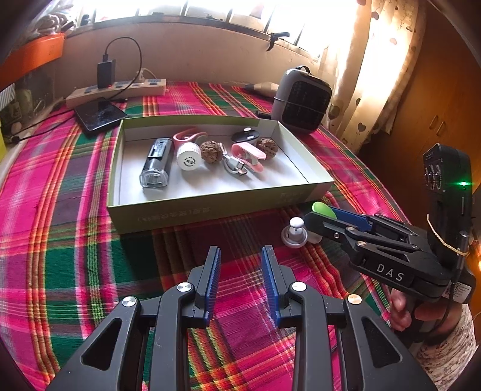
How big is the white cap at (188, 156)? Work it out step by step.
Real size ~ 2.6 cm
Endpoints: (176, 156), (201, 156)
Size in the image = 201 - 176 = 25 px
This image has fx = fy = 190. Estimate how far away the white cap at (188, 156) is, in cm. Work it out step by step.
Depth = focal length * real size / size in the image = 190 * 2.6 / 25 = 19.8 cm
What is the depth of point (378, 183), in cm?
35.7
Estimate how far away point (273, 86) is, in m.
0.467
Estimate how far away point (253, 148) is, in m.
0.221
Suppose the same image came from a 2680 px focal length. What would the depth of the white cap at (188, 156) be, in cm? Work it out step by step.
Depth = focal length * real size / size in the image = 2680 * 2.6 / 25 = 278.7 cm
